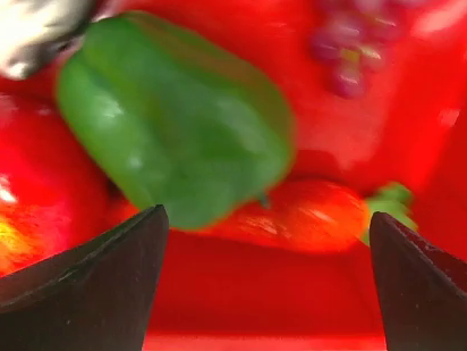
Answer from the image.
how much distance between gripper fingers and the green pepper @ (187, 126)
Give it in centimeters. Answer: 4.5 cm
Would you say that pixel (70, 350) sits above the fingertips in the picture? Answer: No
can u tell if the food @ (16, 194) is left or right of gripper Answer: Left
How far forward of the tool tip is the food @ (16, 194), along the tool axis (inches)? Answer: 0.4 in
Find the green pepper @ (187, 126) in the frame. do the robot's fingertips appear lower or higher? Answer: Lower
